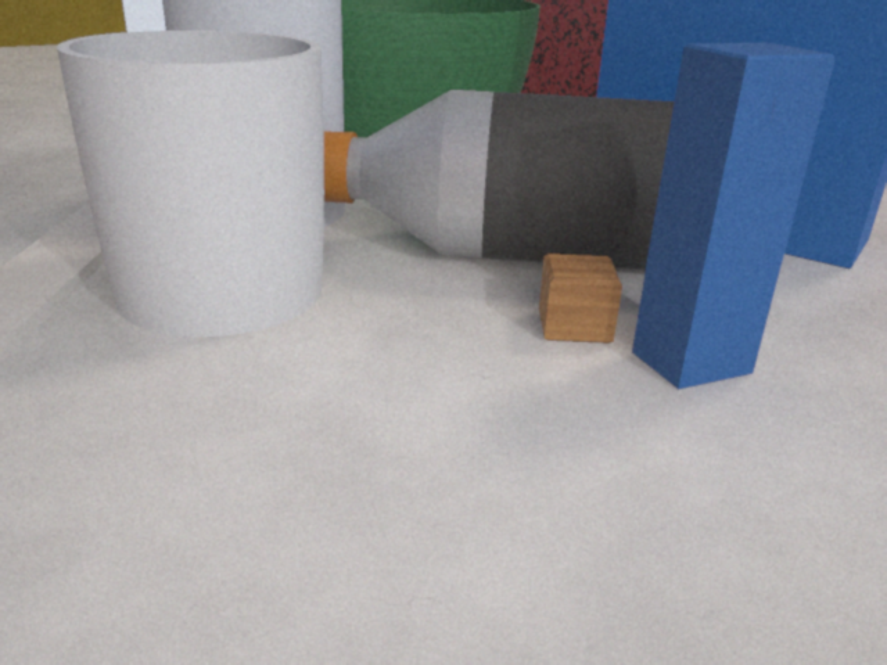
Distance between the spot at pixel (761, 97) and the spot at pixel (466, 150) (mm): 117
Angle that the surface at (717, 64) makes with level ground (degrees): 90
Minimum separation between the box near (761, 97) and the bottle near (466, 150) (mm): 36
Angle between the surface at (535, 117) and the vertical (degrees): 60
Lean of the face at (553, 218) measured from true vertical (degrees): 8
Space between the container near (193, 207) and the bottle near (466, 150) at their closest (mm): 11
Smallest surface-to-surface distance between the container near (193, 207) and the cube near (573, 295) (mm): 82
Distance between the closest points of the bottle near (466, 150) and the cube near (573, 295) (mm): 22
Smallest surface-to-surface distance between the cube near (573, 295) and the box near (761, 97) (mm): 8
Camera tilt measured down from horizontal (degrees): 28
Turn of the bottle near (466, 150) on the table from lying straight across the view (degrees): 6
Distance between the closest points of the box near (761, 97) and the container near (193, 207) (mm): 114
